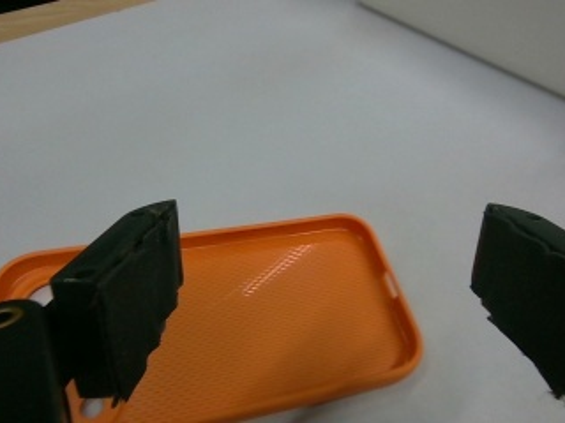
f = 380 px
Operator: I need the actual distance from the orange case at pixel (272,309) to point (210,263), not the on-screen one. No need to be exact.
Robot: about 0.03 metres
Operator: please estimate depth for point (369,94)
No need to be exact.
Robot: about 0.26 metres
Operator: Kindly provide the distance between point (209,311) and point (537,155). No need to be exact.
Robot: about 0.21 metres
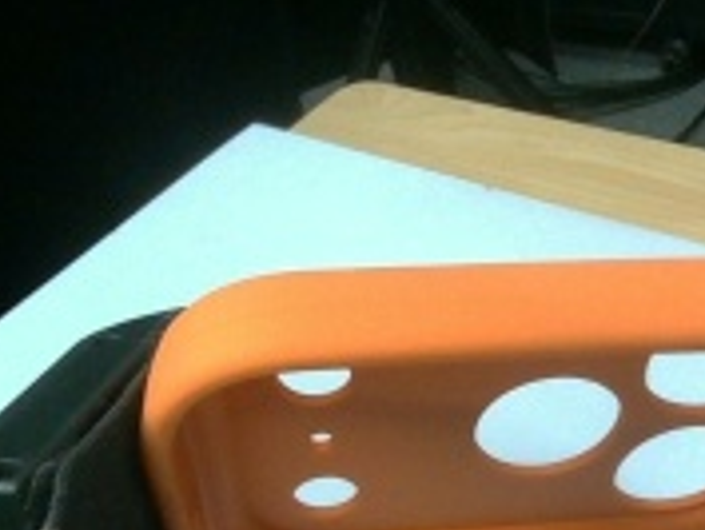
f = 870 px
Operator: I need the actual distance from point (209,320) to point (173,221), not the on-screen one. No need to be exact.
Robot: about 0.47 metres
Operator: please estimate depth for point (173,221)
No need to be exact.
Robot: about 0.54 metres
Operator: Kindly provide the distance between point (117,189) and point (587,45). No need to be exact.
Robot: about 1.02 metres
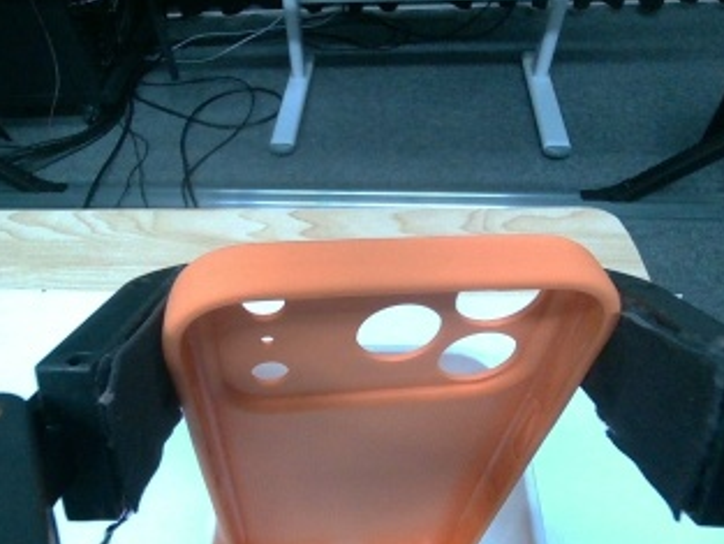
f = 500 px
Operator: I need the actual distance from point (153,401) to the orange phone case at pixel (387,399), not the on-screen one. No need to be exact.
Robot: about 0.04 metres
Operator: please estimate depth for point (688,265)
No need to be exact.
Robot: about 1.16 metres
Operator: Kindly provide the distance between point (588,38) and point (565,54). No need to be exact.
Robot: about 0.14 metres
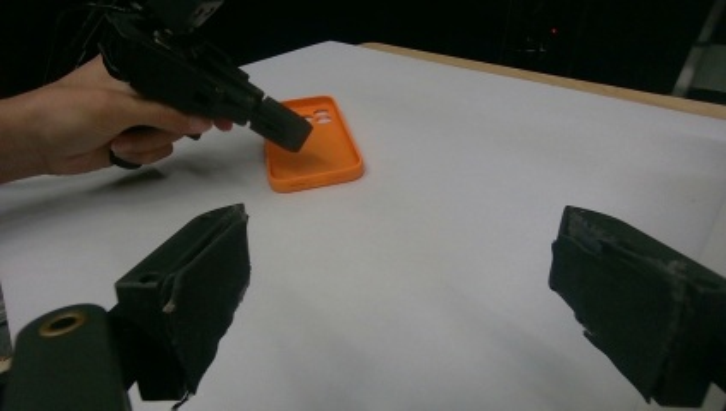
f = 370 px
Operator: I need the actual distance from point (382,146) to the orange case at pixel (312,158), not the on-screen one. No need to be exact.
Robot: about 0.06 metres
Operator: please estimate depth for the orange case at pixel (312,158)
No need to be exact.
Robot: about 0.32 metres
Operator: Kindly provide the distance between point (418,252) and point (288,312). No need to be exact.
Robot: about 0.08 metres
